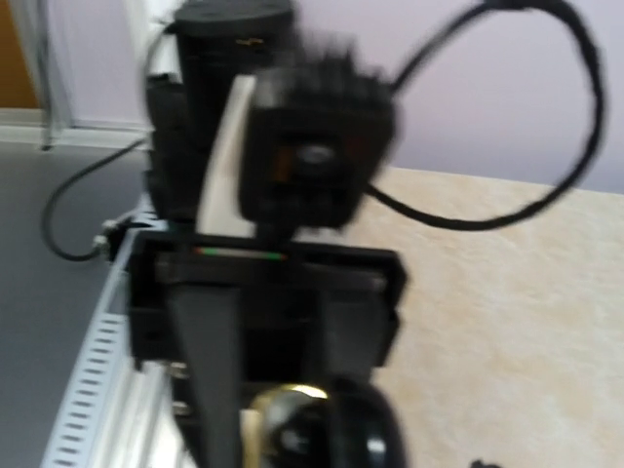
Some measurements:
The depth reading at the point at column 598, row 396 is 43 centimeters.
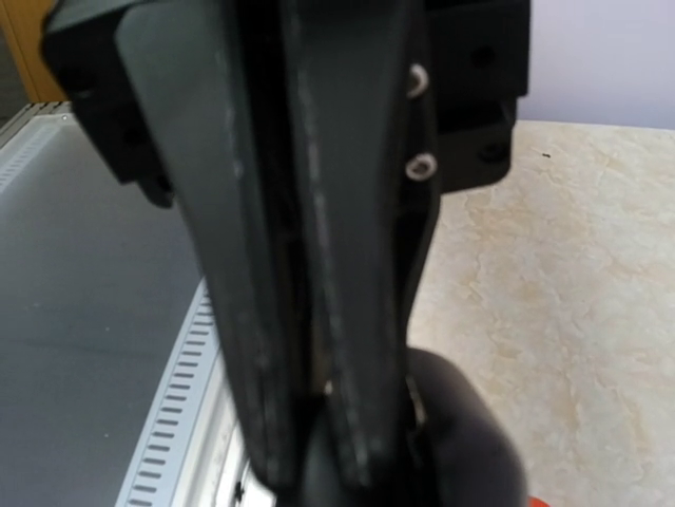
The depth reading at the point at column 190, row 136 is 8 centimeters.
